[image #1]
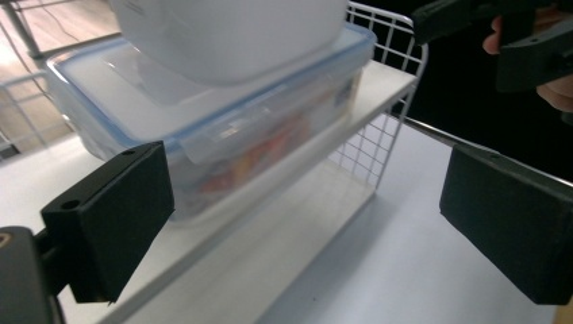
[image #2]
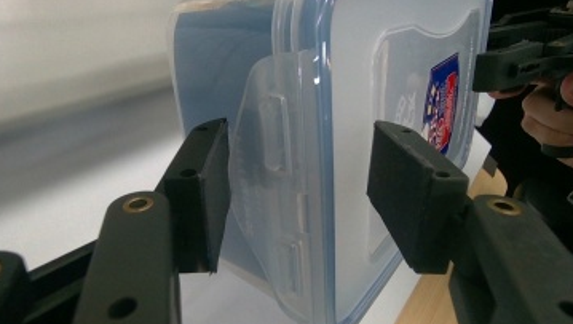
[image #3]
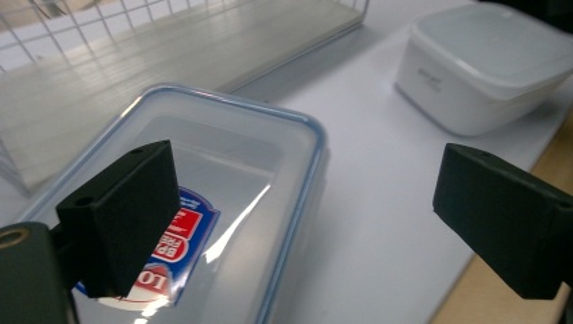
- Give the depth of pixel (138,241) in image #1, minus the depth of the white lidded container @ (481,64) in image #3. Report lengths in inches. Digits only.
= -6.3
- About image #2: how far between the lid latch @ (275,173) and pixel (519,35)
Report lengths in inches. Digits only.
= 9.2
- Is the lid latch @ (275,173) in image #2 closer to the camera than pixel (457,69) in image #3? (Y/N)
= Y
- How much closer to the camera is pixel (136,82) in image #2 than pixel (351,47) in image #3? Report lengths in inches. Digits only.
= 4.6
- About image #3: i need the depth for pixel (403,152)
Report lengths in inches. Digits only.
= 10.0
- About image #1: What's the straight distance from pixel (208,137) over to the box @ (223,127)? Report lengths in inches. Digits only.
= 0.4
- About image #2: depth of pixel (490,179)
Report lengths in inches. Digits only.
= 18.8
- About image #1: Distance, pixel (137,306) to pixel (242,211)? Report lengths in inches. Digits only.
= 2.9
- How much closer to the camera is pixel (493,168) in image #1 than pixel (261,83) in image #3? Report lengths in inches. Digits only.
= 9.3
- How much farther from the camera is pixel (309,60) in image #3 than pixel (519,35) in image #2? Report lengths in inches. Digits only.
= 3.2
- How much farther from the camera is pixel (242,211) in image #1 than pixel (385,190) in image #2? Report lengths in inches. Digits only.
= 3.2
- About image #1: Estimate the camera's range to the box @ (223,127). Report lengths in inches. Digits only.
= 5.6
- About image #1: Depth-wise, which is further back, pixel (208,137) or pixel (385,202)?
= pixel (385,202)
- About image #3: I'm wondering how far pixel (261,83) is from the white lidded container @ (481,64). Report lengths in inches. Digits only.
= 7.7
